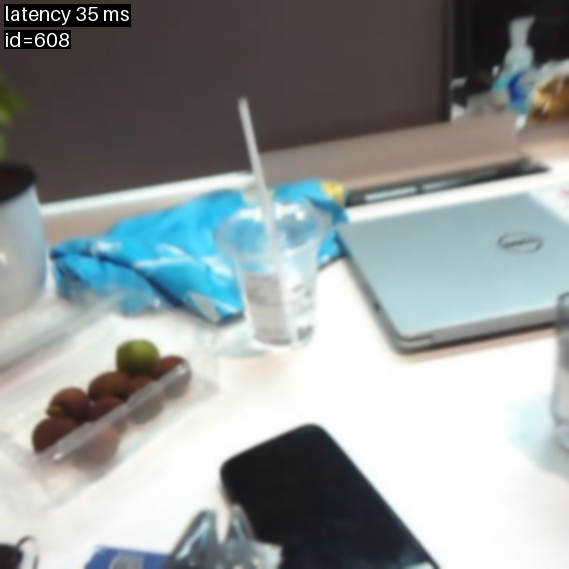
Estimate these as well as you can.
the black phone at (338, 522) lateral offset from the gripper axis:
right 4 centimetres
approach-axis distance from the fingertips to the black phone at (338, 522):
21 centimetres
